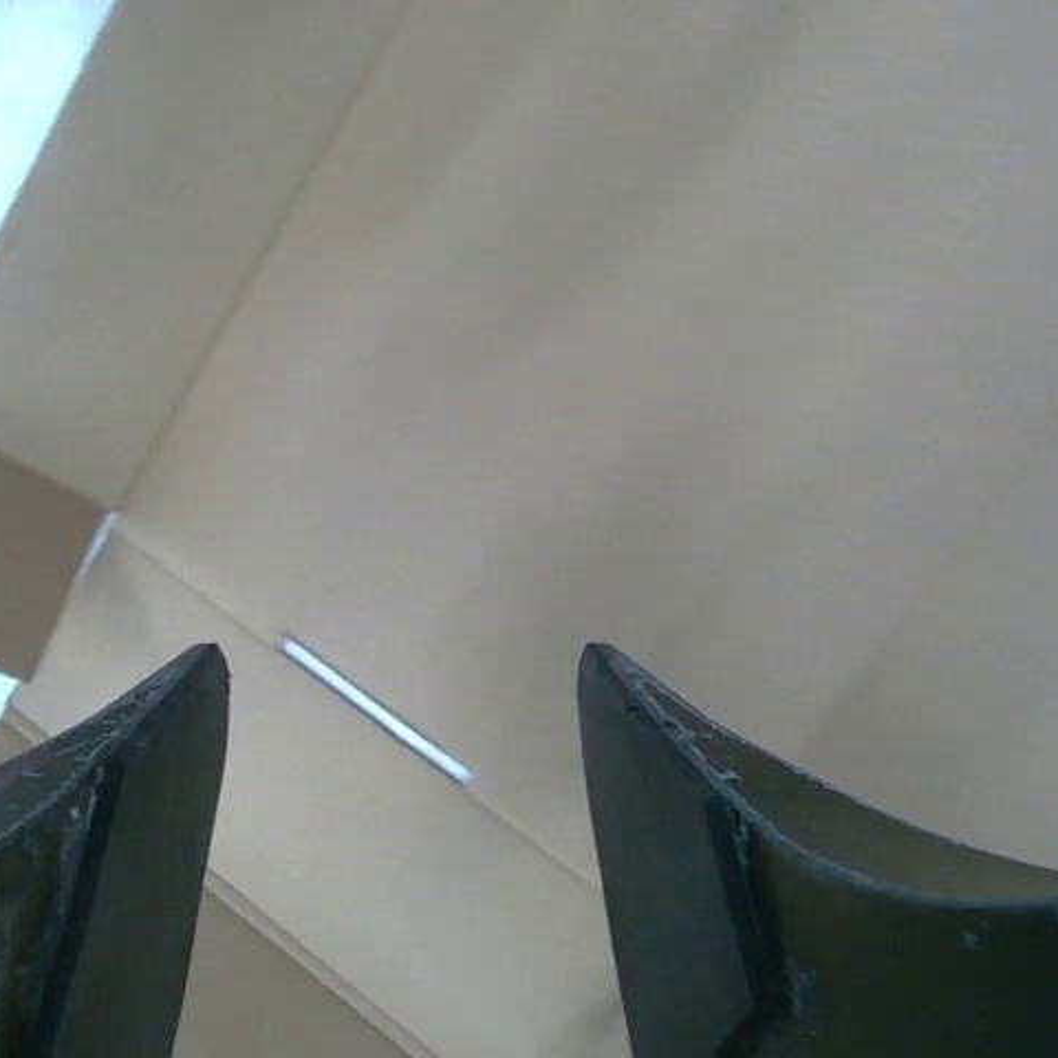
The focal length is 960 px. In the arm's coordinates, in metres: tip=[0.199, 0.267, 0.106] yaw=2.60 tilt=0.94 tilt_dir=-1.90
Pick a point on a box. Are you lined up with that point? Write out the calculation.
Box: at (761, 340)
Spot straight below the gripper: (513, 634)
Offset right in the image ≈ 0.060 m
Offset up in the image ≈ 0.070 m
Image right, in the arm's axes = (cos(yaw), sin(yaw)) = (cos(2.60), sin(2.60)) = (-0.857, 0.516)
Image up, in the arm's axes = (-sin(yaw), cos(yaw)) = (-0.516, -0.857)
Move = offset right · image right + offset up · image up = 0.060 · (-0.857, 0.516) + 0.070 · (-0.516, -0.857) = (-0.088, -0.029) m
Goal = tip + move = (0.199, 0.267) + (-0.088, -0.029) = (0.111, 0.238) m
Length of the move = √((-0.088)² + (-0.029)²) = 0.093 m
Lined up (within 0.02 m)? 0.093 ≥ 0.02, so no
